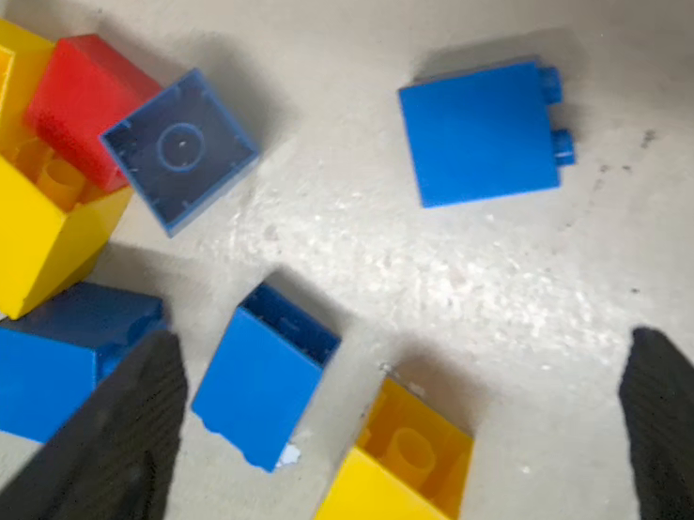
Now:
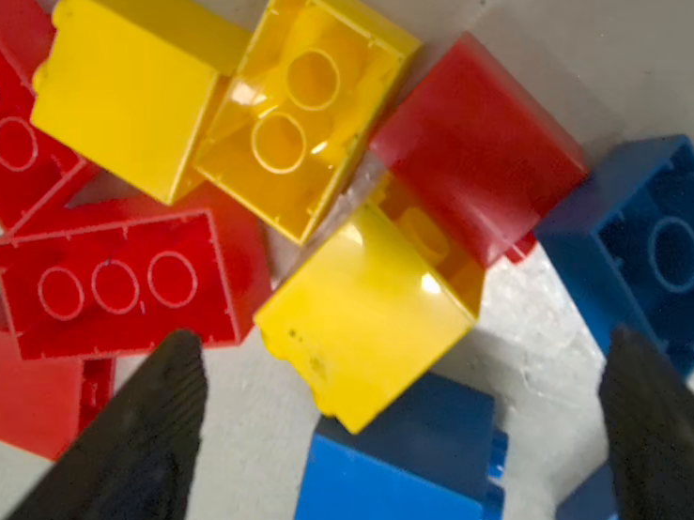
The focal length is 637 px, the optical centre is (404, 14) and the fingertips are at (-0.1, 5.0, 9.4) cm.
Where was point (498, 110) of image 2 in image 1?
[89, 77]
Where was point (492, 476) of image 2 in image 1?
[121, 338]
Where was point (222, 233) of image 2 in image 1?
out of view
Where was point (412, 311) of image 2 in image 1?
[31, 220]
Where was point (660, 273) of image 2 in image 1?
[165, 160]
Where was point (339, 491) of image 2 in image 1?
[14, 365]
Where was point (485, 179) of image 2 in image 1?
[95, 127]
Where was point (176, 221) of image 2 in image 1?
out of view
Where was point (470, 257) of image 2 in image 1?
[94, 184]
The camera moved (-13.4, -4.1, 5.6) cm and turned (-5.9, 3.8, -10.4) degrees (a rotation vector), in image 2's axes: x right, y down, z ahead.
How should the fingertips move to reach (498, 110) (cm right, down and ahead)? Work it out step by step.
Match in image 1: (89, 77)
Lens distortion: small
Corrected for the turn = (89, 77) rotated by (5.9, -3.8, 10.4) degrees = (34, -51)
Shift in x = 34 - 498 = -464 px
Pixels from centre = 34 - 404 = -370 px
Depth = (focal length × move right - pixels from centre × move ahead) / shift = (637 × (-13.4) - (-370) × 5.6) / (-464) = (-8535.8 - (-2072)) / (-464) = -6463.8 / (-464) = 13.9 cm
Right of the camera = (x - centre x) × depth / focal length = (498 - 404) × 13.9 / 637 = 2.1 cm
Down from the camera = (y - centre y) × depth / focal length = (110 - 14) × 13.9 / 637 = 2.1 cm
Offset = (right, down, depth) - fingertips = (2.1, 2.1, 13.9) - (-0.1, 5.0, 9.4) = (2.2, -2.9, 4.5) cm
Would the fingertips close on that exact spot? no
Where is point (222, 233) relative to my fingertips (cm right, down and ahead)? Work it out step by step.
Match in image 1: out of view, so can't triangulate
Estimated depth ≈ 15.0 cm
Right of the camera ≈ -4.3 cm
Down from the camera ≈ 4.8 cm
Offset = (right, down, depth) - fingertips = (-4.3, 4.8, 15.0) - (-0.1, 5.0, 9.4) = (-4.2, -0.2, 5.6) cm
Would the fingertips close on that exact spot? no
